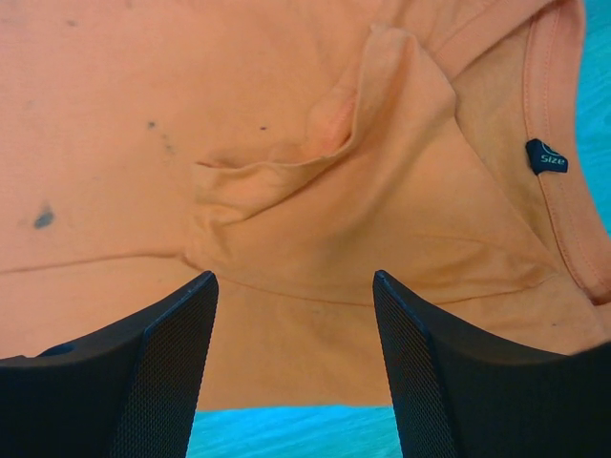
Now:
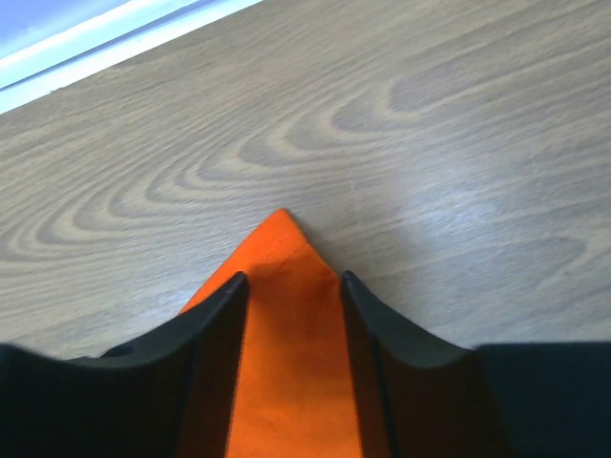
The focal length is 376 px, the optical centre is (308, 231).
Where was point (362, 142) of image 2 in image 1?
out of view
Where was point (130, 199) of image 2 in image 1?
out of view
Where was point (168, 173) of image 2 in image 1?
out of view
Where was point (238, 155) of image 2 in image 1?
out of view
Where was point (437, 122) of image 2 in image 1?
out of view
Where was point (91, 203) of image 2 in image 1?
out of view
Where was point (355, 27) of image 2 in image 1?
out of view
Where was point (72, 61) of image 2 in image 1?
out of view
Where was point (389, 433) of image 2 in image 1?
on the gripper
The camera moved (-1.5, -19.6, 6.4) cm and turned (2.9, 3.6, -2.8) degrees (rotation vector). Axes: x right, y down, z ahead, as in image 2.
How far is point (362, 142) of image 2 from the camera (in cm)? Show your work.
Match in image 1: out of view, so can't triangulate
Depth ≈ 15.0 cm
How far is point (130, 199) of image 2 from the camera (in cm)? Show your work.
Match in image 1: out of view, so can't triangulate
Depth ≈ 16.8 cm
